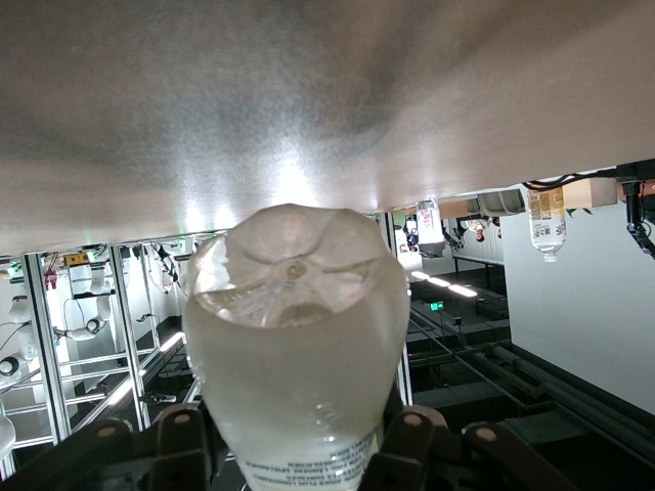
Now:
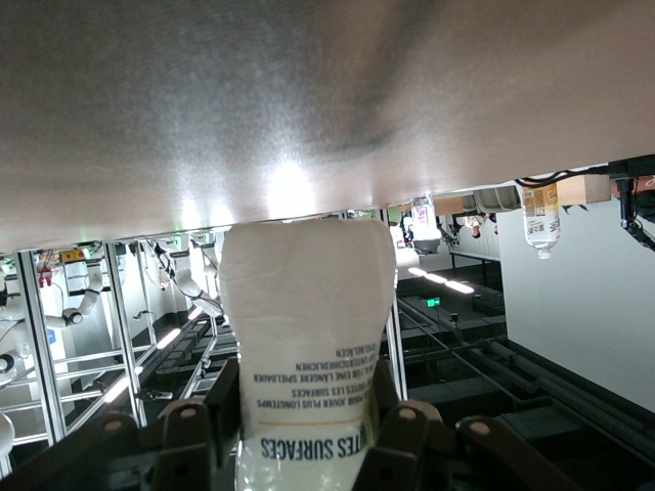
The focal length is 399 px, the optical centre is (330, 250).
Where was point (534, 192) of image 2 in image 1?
[540, 196]
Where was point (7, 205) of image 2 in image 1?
[34, 205]
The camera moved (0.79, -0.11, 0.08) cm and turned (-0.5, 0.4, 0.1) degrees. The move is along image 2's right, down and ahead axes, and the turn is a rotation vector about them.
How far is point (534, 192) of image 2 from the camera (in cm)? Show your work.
In image 1: (540, 196)
Lens distortion: small
Corrected for the turn = (540, 196) rotated by (0.5, -0.4, -0.1) degrees = (537, 192)
Shift in x = 537 - 534 = 3 px, too small to triangulate
Depth ≈ 110.7 cm
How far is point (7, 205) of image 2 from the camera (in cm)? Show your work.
In image 1: (34, 205)
Lens distortion: small
Corrected for the turn = (34, 205) rotated by (0.5, -0.4, -0.1) degrees = (29, 202)
Shift in x = 29 - 7 = 22 px
Pixels from centre = 29 - 330 = -301 px
Depth = (focal length · move right - pixels from centre · move ahead) / shift = (399 · 0.79 - (-301) · 0.08) / 22 = (315.21 - (-24.08)) / 22 = 339.29 / 22 = 15.4 cm
